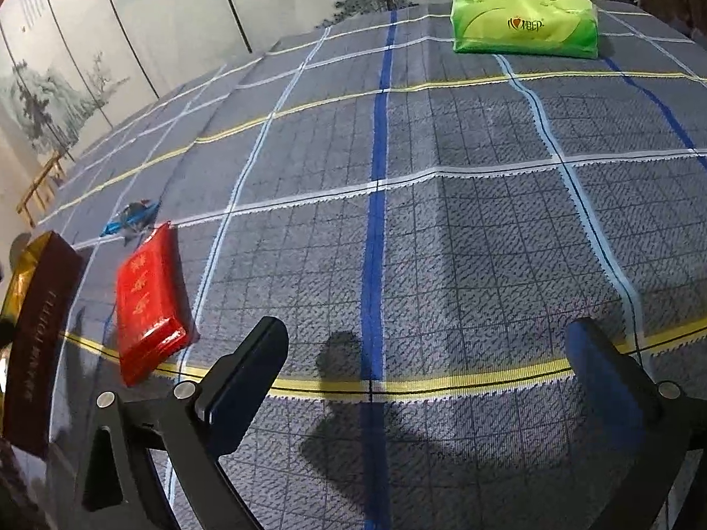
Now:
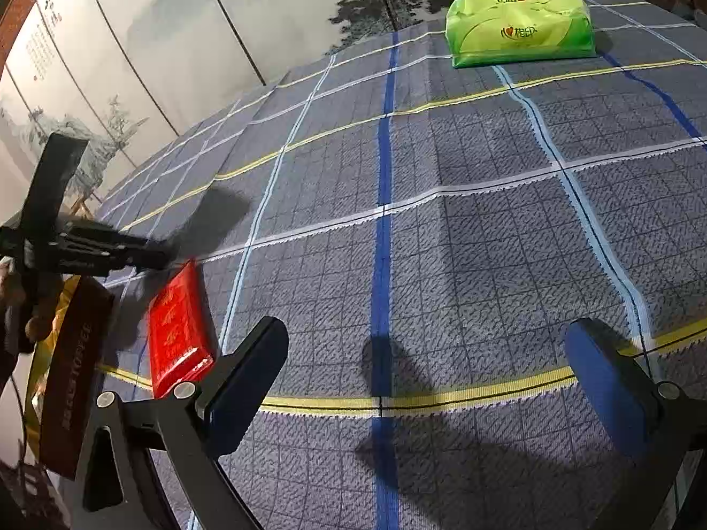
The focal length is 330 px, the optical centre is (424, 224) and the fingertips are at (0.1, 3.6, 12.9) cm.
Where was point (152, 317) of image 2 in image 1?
[121, 283]
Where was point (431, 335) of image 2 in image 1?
[426, 316]
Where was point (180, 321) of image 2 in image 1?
[151, 288]
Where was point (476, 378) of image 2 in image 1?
[471, 365]
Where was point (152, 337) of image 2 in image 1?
[120, 304]
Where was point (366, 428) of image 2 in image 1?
[354, 414]
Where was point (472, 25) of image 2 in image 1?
[479, 12]
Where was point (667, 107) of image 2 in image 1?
[664, 116]
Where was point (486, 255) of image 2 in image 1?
[485, 240]
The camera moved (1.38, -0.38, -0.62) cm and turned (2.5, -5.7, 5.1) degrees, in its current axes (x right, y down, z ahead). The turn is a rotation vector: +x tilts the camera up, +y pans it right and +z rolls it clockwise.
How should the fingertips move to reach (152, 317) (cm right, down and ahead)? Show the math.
Same point in image 1: (121, 283)
Lens distortion: too large to triangulate
Depth ~ 17.6 cm
Right of the camera ~ -20.3 cm
Down from the camera ~ 7.0 cm
From the fingertips = (right, down, depth) - fingertips = (-20.3, 7.0, 17.6) - (0.1, 3.6, 12.9) = (-20.4, 3.4, 4.7) cm
If I closed now, would that point be between the fingertips? no
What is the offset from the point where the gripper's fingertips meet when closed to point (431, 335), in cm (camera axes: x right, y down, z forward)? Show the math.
Same point in image 1: (426, 316)
Lens distortion: small
Corrected for the turn = (426, 316) rotated by (-2.5, 5.7, -5.1) degrees = (468, 330)
Parallax in x = 468 - 431 = 37 px
Pixels from centre = 468 - 424 = 44 px
Depth = (focal length * move right - pixels from centre * move ahead) / parallax = (330 * 1.38 - 44 * (-0.62)) / 37 = (455.4 - (-27.28)) / 37 = 482.68 / 37 = 13.0 cm
Right of the camera ~ 0.3 cm
Down from the camera ~ 4.6 cm
From the fingertips = (right, down, depth) - fingertips = (0.3, 4.6, 13.0) - (0.1, 3.6, 12.9) = (0.2, 1.0, 0.1) cm
If I closed now, would that point be between the fingertips? yes
